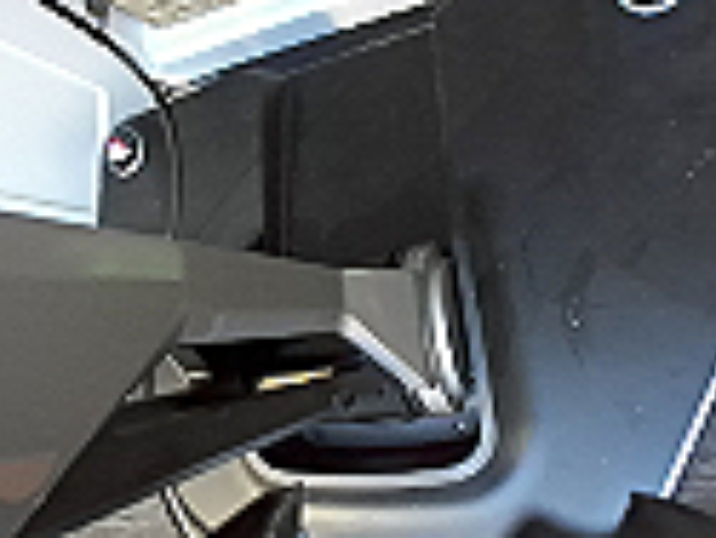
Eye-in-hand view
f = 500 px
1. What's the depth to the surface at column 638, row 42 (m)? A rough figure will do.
0.39 metres
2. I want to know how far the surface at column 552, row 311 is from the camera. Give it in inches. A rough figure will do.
15 inches
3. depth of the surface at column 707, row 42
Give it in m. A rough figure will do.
0.37 metres
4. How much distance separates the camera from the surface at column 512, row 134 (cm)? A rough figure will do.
41 centimetres
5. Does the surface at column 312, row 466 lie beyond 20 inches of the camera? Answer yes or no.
no
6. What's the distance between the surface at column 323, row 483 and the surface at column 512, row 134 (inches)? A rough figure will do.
13 inches
